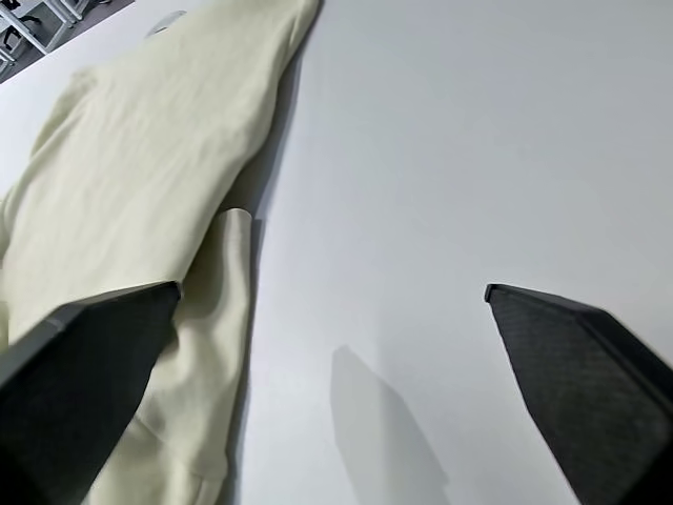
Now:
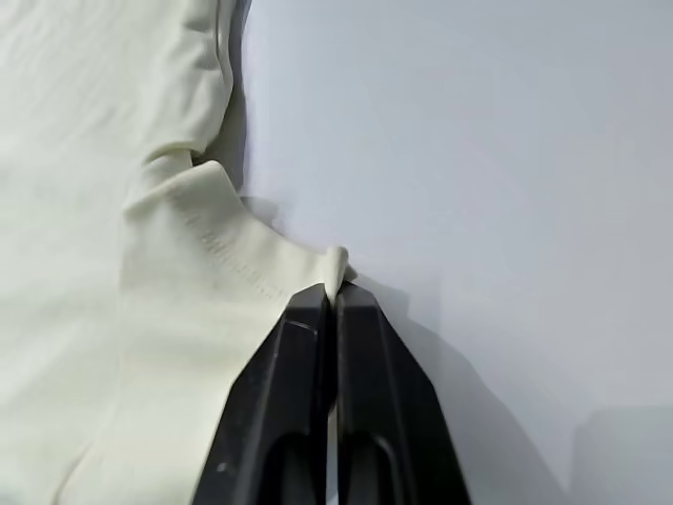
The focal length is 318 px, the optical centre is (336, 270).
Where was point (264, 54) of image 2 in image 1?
[326, 94]
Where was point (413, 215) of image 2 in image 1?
[482, 168]
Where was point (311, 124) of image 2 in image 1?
[377, 129]
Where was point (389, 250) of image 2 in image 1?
[469, 198]
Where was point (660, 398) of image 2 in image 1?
out of view
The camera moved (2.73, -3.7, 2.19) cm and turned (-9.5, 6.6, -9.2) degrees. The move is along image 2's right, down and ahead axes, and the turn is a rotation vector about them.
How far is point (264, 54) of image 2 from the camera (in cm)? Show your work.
Match in image 1: (326, 94)
Lens distortion: small
With the camera's turn undone = (326, 94) rotated by (9.5, -6.6, 9.2) degrees = (322, 14)
Shift in x = 322 − 264 = 58 px
Pixels from centre = 322 − 336 = -14 px
Depth = (focal length × move right − pixels from centre × move ahead) ÷ shift = (318 × 2.73 − (-14) × 2.19) ÷ 58 = (868.14 − (-30.66)) ÷ 58 = 898.8 ÷ 58 = 15.5 cm
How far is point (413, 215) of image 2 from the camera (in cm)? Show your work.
Match in image 1: (482, 168)
Lens distortion: small
With the camera's turn undone = (482, 168) rotated by (9.5, -6.6, 9.2) degrees = (466, 136)
Shift in y = 136 − 215 = -79 px
Pixels from centre = 136 − 270 = -134 px
Depth = (focal length × move down − pixels from centre × move ahead) ÷ shift = (318 × (-3.7) − (-134) × 2.19) ÷ (-79) = (-1176.6 − (-293.46)) ÷ (-79) = -883.14 ÷ (-79) = 11.2 cm
